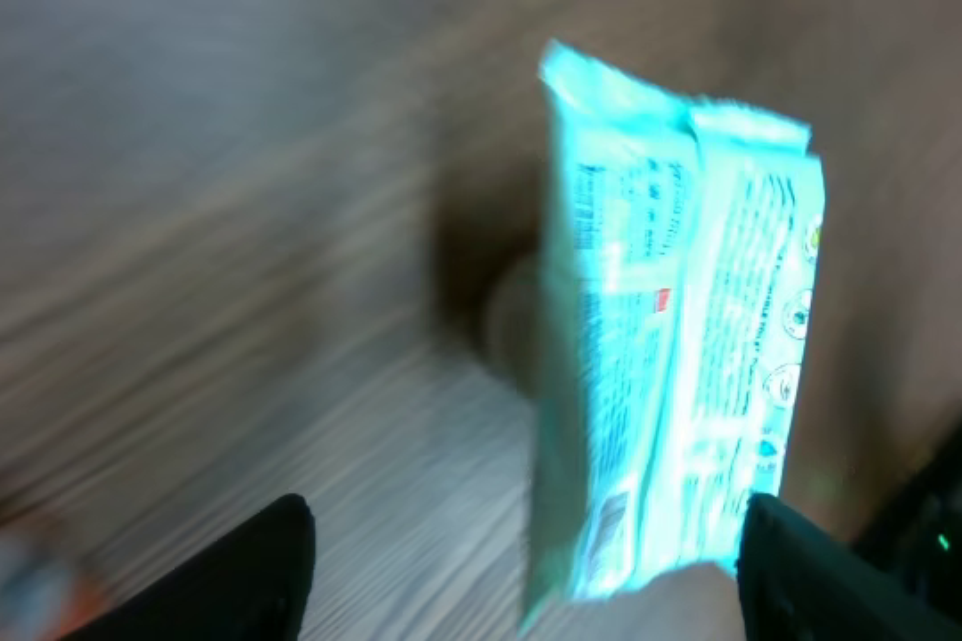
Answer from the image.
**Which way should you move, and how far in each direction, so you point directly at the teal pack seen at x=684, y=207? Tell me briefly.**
Just 4 centimetres right and 4 centimetres up.

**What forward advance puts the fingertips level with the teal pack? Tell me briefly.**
Approximately 5 centimetres.

